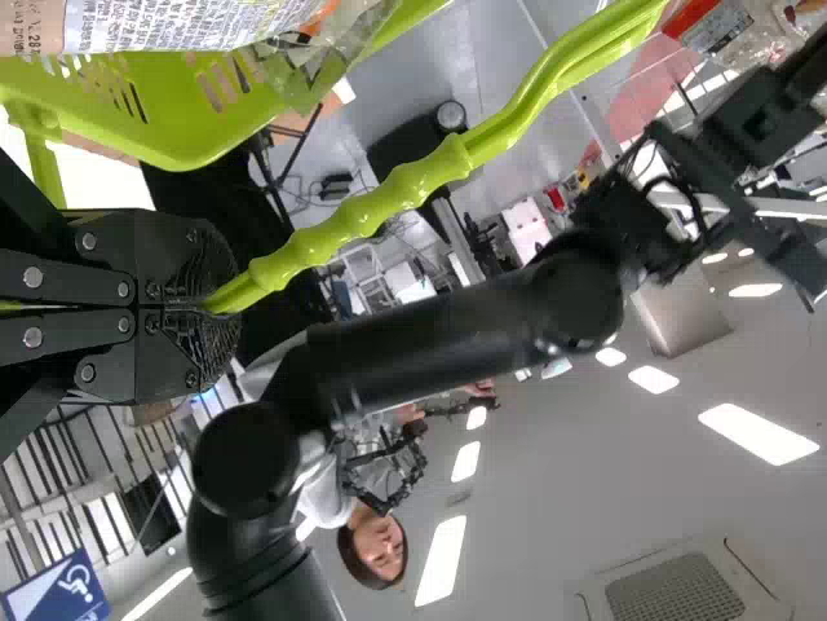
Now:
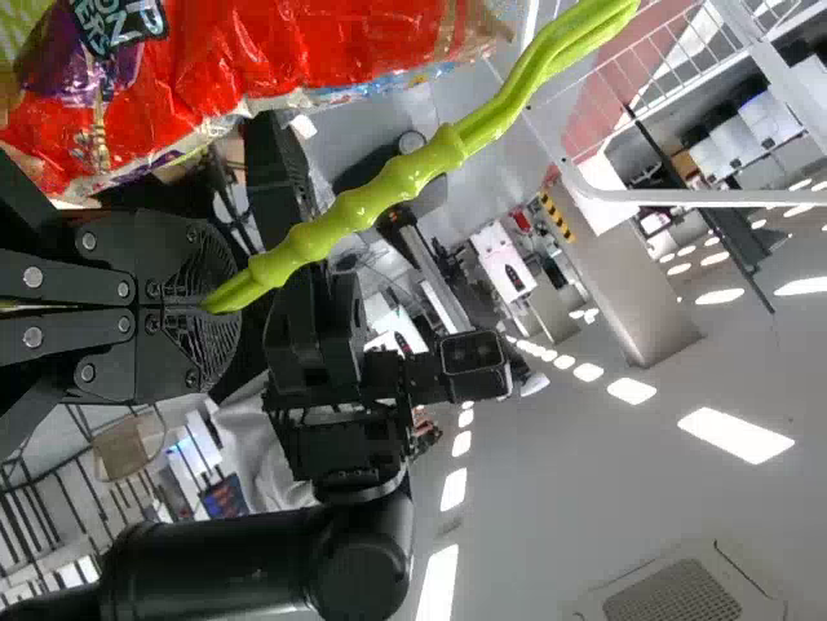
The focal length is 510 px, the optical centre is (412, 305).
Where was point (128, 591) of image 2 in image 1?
moved
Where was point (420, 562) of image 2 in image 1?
[430, 528]
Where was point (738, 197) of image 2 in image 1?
[802, 207]
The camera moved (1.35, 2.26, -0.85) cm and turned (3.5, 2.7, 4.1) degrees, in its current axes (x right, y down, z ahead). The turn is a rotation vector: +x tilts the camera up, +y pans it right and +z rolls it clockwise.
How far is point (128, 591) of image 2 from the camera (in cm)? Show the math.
In image 1: it moved, so can't triangulate
Estimated depth ≈ 36.6 cm
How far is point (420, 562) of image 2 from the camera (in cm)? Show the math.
In image 1: (430, 528)
Lens distortion: small
Corrected for the turn = (430, 528) rotated by (-3.5, -2.7, -4.1) degrees = (424, 565)
Disparity in x = 424 − 420 = 4 px, too small to triangulate
Estimated depth ≈ 424.4 cm
